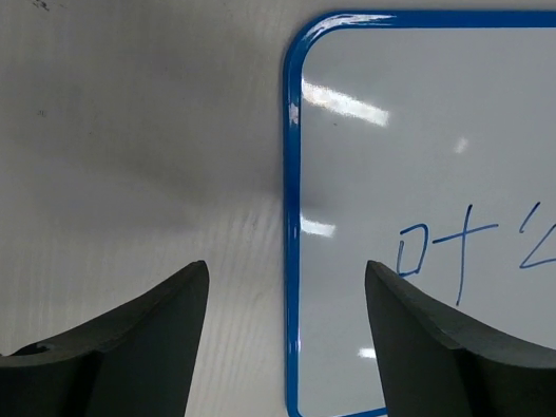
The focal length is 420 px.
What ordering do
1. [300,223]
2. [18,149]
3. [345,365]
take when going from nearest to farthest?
[18,149]
[300,223]
[345,365]

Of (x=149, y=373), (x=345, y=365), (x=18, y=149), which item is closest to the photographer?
(x=149, y=373)

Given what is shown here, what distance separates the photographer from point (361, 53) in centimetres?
15.2

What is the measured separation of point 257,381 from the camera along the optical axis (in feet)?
0.684

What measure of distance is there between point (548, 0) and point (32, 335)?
0.812ft

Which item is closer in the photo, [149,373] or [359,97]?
[149,373]

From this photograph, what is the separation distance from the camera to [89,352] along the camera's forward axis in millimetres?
70

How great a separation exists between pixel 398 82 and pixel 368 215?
56 millimetres

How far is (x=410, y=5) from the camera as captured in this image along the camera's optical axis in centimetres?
14.9

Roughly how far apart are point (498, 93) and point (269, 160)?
9.9 cm

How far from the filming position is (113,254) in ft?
0.544

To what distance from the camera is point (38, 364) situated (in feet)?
0.183

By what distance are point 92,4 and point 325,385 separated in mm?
199

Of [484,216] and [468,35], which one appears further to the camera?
[484,216]

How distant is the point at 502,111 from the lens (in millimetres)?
172

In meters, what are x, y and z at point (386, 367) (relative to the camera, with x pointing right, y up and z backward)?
(0.030, -0.044, -0.113)

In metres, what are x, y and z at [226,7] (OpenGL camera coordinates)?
(-0.017, 0.066, -0.139)

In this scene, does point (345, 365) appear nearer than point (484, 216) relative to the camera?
No

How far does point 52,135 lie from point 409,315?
0.129 meters

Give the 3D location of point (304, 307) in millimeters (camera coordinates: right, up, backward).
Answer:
(13, -47, -194)

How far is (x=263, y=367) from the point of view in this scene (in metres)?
0.205

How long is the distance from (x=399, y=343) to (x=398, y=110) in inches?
3.85

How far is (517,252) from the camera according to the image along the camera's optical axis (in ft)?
0.673
